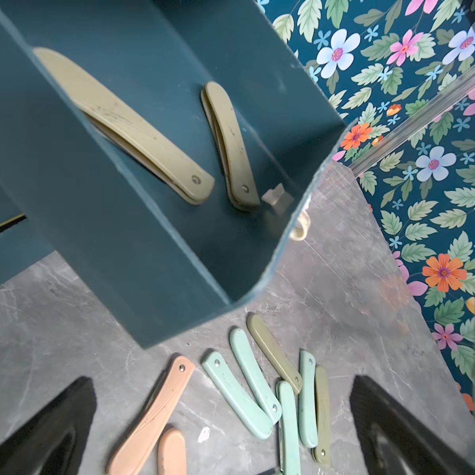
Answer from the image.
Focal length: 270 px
the teal knife located at (255, 419) offset from the fingertips along pointing direction: 100 millimetres.
fingertip-to-teal knife located at (255, 419) lateral offset: 28 millimetres to the right.
gripper translation to the drawer located at (173, 261): 13 millimetres to the left / 54 millimetres up / 7 millimetres back.
